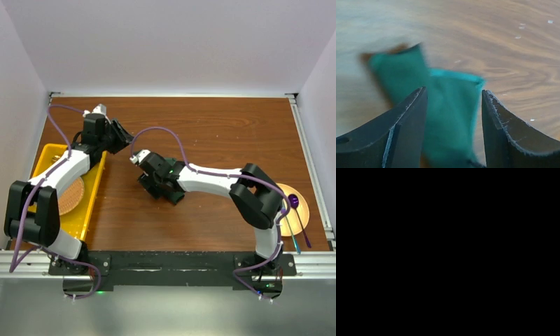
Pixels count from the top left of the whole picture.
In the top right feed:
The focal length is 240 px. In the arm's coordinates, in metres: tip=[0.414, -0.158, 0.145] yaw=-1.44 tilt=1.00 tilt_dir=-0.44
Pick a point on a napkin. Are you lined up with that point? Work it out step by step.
Napkin: at (445, 114)
Going straight down, the gripper lands at: (380, 73)
Offset right in the picture ≈ 0.076 m
Offset up in the picture ≈ -0.055 m
Picture right, in the arm's axes = (cos(yaw), sin(yaw)) = (cos(-1.44), sin(-1.44)) = (0.130, -0.991)
Picture up, in the arm's axes = (-sin(yaw), cos(yaw)) = (0.991, 0.130)
Move = offset right × picture right + offset up × picture up = 0.076 × (0.130, -0.991) + (-0.055) × (0.991, 0.130) = (-0.045, -0.082) m
New position = tip + move = (0.414, -0.158) + (-0.045, -0.082) = (0.369, -0.240) m
Length of the move = √((-0.045)² + (-0.082)²) = 0.094 m
Lined up (within 0.02 m)? 0.094 ≥ 0.02, so no
